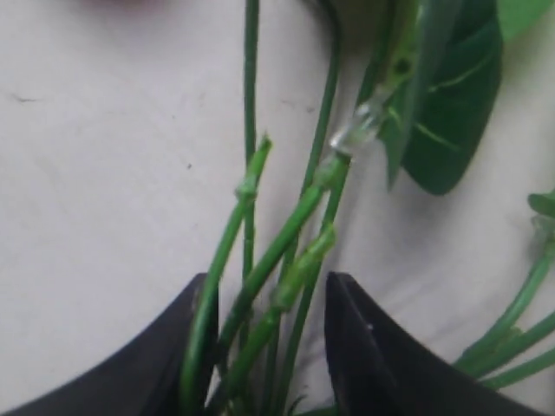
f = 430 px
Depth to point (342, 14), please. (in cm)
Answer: 12.4 cm.
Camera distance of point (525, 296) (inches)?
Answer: 5.1 in.
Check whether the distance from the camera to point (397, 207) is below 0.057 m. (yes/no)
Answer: No.
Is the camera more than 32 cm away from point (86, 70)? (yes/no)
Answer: No.
